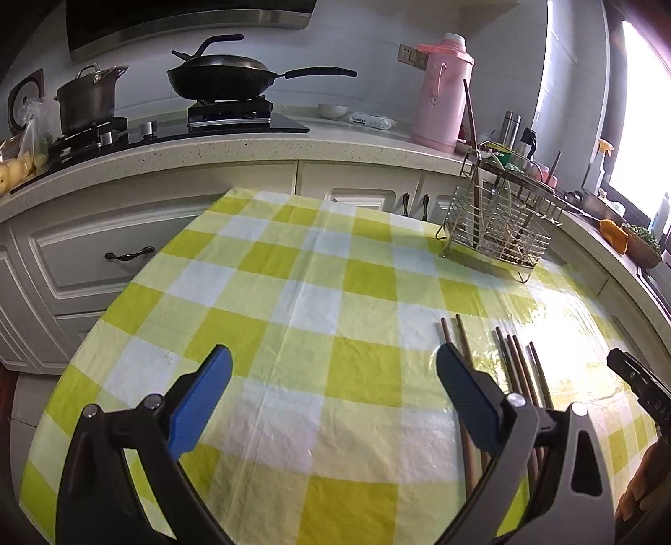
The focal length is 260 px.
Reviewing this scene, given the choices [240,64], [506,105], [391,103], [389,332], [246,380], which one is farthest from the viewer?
[391,103]

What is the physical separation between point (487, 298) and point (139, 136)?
0.69 metres

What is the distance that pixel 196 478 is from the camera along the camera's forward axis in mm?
104

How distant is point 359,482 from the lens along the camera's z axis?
0.397ft

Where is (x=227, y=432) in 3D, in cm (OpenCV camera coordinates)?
(-6.9, 10.1, 13.5)

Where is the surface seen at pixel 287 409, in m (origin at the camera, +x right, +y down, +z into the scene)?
(-0.031, 0.090, 0.156)

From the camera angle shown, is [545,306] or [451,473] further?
[545,306]

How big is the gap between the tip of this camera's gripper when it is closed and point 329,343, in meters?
0.08

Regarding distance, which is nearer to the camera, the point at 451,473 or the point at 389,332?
the point at 451,473

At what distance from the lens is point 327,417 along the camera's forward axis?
0.511 feet

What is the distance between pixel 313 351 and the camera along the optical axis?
0.647 feet

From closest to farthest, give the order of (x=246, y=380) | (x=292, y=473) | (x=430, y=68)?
1. (x=292, y=473)
2. (x=246, y=380)
3. (x=430, y=68)

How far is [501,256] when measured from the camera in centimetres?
31.1

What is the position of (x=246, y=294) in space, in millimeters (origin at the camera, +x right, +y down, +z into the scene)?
(-83, 17, 234)

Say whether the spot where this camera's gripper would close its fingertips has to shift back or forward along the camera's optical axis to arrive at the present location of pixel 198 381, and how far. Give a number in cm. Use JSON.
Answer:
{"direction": "back", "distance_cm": 4.9}

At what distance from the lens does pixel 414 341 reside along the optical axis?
0.22 metres

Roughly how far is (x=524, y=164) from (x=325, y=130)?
0.68 m

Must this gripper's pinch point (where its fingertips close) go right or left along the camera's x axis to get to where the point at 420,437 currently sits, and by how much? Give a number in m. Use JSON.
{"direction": "right", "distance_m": 0.061}

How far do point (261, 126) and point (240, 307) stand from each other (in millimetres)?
455

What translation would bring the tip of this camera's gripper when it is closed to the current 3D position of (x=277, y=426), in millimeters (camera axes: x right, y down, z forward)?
(-36, 63, 14)

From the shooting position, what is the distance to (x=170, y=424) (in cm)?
5.9

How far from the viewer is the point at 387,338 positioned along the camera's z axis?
217 mm

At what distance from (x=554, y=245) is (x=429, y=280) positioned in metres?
0.52

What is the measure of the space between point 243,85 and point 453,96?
532 mm

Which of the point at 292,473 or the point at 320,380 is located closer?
the point at 292,473

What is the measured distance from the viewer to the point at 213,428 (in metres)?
0.13

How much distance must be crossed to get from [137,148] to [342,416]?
52.5 centimetres
